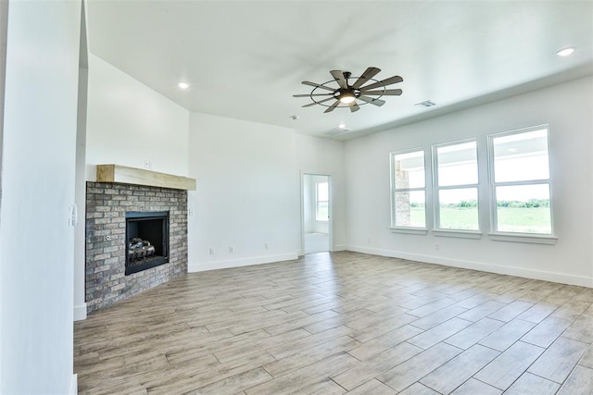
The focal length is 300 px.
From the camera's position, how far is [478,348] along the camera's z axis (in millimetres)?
2549

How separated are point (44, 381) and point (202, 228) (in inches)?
191

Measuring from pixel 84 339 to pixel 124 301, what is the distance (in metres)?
1.13

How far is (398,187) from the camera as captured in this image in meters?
7.04

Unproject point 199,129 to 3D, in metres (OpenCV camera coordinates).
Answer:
(-1.86, -1.31, 5.70)

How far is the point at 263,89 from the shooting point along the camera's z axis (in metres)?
4.58

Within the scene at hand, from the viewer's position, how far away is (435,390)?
6.48 ft

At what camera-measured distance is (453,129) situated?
588 centimetres

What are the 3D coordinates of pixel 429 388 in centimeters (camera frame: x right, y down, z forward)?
(89, 129, 199)

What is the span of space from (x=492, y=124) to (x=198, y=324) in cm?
568

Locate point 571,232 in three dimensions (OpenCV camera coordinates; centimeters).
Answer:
(411, 53, 445)

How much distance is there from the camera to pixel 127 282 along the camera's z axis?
3953mm

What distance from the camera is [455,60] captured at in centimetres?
377

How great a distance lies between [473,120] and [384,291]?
373cm

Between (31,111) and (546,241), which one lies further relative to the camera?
(546,241)

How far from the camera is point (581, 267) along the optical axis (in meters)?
4.35

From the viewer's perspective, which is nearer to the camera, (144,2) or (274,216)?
(144,2)

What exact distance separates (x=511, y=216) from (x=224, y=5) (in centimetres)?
540

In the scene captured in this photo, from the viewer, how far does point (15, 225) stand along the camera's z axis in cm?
54

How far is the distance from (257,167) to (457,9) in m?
4.46

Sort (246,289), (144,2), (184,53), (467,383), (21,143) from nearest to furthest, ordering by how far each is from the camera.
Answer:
(21,143) → (467,383) → (144,2) → (184,53) → (246,289)

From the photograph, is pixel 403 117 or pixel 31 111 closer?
pixel 31 111

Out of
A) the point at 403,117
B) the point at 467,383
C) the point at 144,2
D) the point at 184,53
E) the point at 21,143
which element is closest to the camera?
the point at 21,143
